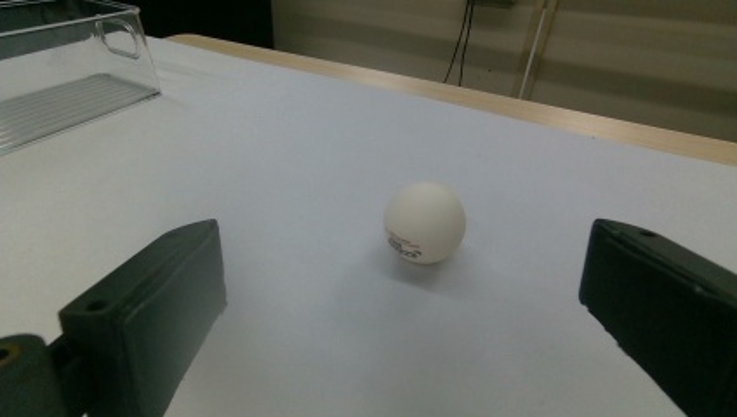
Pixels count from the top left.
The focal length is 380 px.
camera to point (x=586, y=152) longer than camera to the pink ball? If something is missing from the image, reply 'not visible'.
not visible
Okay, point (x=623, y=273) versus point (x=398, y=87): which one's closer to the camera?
point (x=623, y=273)
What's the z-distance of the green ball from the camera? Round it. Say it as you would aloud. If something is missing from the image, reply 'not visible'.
not visible
